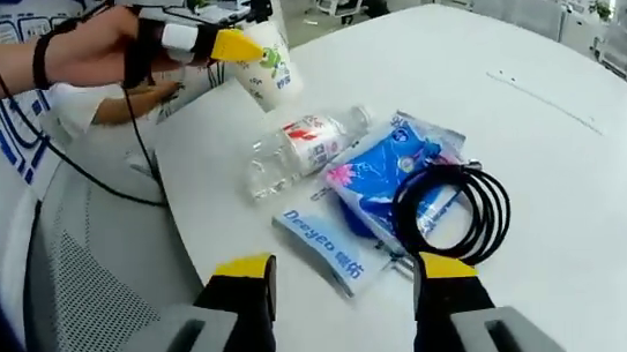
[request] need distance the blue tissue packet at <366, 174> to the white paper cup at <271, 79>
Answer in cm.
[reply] 13.4
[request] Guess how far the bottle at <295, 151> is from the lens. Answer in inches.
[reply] 9.8
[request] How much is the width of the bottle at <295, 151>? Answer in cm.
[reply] 5.9
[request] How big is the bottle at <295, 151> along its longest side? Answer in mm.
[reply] 164
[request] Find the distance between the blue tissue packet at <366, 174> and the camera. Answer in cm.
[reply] 25.0
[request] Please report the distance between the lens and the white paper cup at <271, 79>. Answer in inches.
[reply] 8.6
